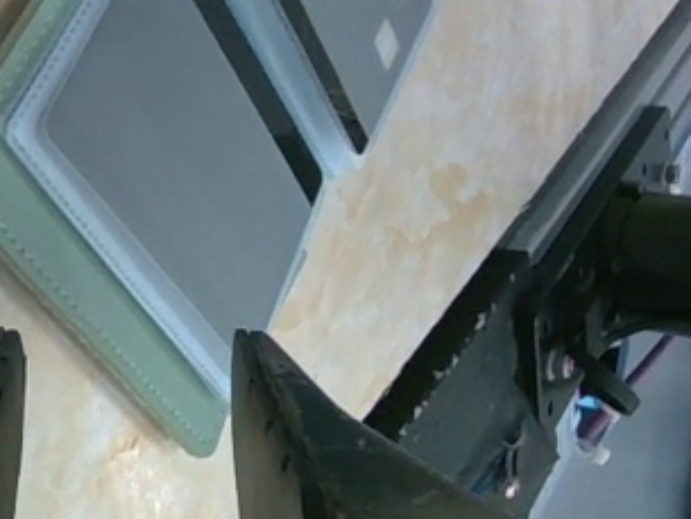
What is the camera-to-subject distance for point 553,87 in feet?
1.36

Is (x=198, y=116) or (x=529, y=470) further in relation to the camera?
(x=529, y=470)

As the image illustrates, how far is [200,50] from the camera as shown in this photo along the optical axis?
18.9 centimetres

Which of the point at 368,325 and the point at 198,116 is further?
the point at 368,325

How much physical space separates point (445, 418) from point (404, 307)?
2.31 inches

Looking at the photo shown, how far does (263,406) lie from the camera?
111 mm

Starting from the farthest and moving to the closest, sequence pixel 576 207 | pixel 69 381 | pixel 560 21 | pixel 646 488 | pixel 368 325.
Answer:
1. pixel 646 488
2. pixel 576 207
3. pixel 560 21
4. pixel 368 325
5. pixel 69 381

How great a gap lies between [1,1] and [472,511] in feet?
0.37

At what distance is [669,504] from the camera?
28.94 inches

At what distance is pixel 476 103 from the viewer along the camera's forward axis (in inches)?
13.60

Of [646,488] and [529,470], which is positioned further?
[646,488]

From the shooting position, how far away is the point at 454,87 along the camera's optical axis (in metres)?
0.33

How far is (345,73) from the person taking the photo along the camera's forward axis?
23.8 centimetres

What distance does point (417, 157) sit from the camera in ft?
1.02

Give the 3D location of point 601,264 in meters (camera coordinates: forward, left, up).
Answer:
(0.456, -0.106, -0.001)

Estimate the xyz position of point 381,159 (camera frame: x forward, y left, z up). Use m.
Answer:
(0.287, -0.009, 0.028)

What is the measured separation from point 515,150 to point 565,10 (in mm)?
67

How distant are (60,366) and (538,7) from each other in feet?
0.86

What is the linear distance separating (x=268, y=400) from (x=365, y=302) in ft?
0.59

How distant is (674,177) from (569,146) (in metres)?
0.13

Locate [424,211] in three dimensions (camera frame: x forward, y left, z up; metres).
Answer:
(0.321, -0.023, 0.015)

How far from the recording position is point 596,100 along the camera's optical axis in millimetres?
469

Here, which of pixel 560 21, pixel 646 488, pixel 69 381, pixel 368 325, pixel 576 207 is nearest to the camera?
pixel 69 381
